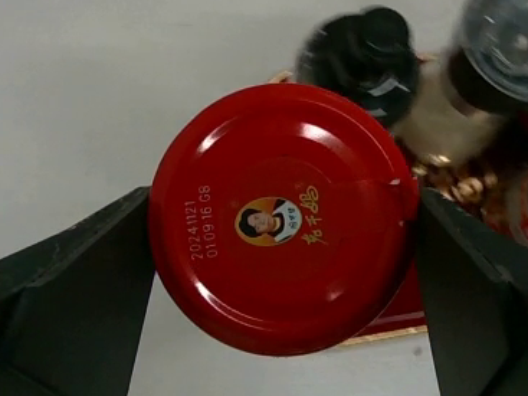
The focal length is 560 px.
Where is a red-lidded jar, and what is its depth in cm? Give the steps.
Location: (287, 195)
Endpoints: (263, 352), (299, 84)
Size in pixels = sqrt((299 - 263)^2 + (352 - 84)^2) = 270 px
Physical size: about 6.4 cm
Distance from the camera = focal length * physical size / size in pixels = 560 * 6.4 / 270 = 13.3 cm
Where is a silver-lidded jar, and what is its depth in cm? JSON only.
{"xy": [522, 52], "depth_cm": 24.2}
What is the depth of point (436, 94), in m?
0.30
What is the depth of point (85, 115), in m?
0.35
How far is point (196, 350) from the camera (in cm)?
32.0
